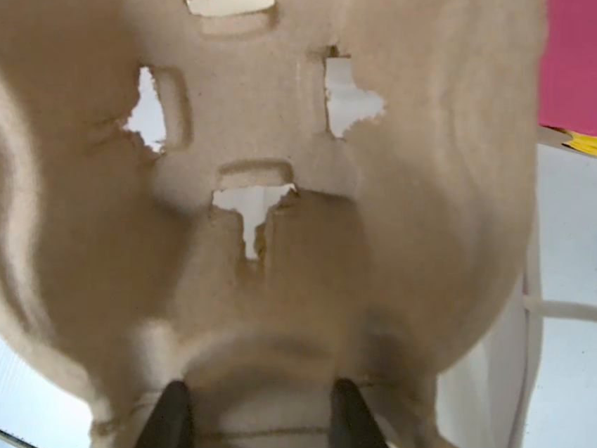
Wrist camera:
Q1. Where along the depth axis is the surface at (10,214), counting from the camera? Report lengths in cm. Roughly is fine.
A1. 8 centimeters

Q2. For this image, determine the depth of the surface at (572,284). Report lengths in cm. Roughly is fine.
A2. 40 centimeters

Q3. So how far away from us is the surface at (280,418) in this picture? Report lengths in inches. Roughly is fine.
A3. 4 inches

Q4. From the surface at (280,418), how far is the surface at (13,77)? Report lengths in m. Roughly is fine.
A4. 0.07 meters

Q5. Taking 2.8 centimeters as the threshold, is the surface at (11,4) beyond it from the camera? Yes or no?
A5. yes

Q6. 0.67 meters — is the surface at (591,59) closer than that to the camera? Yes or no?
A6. yes

